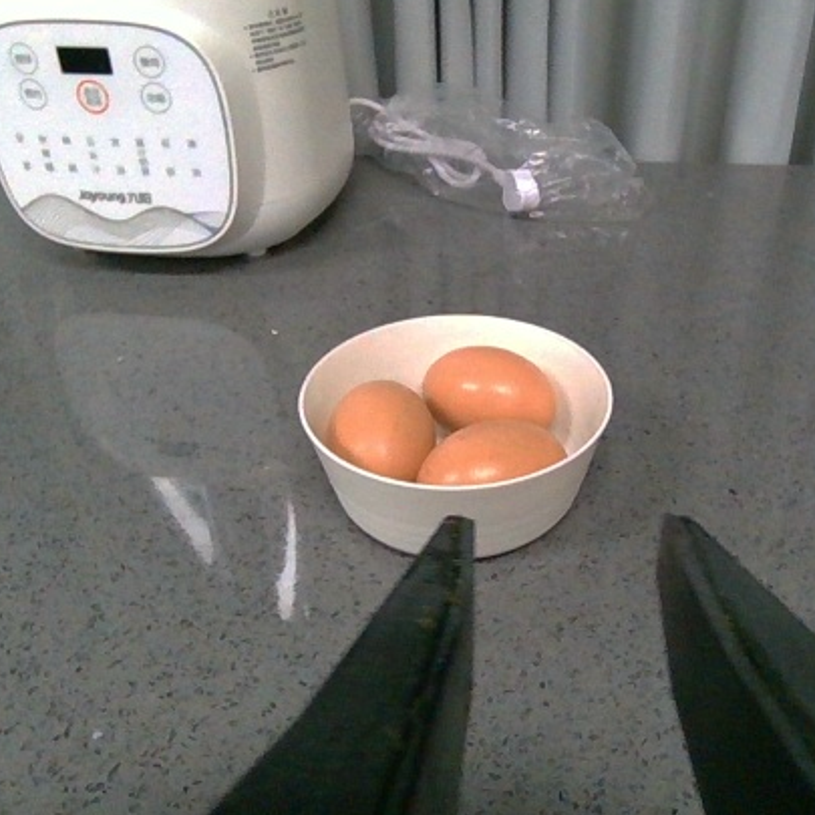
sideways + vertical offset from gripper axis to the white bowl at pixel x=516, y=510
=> right by 0.002 m, down by 0.111 m
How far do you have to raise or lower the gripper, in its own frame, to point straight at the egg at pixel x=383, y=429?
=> down by 0.098 m
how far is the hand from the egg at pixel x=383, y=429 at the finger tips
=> 0.196 m
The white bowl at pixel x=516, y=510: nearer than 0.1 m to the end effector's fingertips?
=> nope
